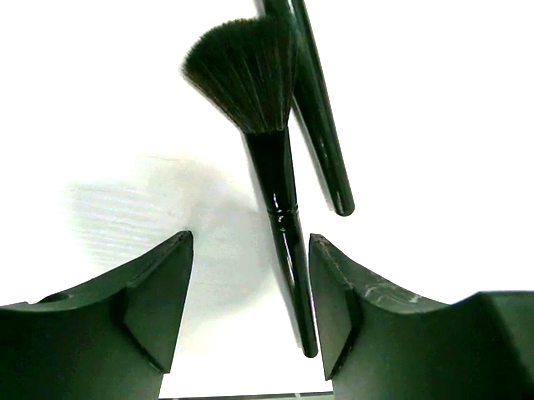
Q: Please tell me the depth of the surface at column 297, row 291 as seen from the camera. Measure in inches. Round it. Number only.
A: 7
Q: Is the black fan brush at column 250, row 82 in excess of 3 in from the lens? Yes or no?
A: Yes
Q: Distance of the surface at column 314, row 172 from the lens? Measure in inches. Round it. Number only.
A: 6
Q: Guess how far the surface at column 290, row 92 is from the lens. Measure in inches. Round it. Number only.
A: 5
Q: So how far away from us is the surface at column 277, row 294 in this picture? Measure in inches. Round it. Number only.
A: 7
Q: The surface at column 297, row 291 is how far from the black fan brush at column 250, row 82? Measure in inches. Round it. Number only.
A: 4
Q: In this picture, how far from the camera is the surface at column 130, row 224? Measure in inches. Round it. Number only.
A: 6
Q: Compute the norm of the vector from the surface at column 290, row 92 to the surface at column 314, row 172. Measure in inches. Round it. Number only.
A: 2
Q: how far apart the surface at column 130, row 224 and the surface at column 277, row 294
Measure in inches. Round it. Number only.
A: 3
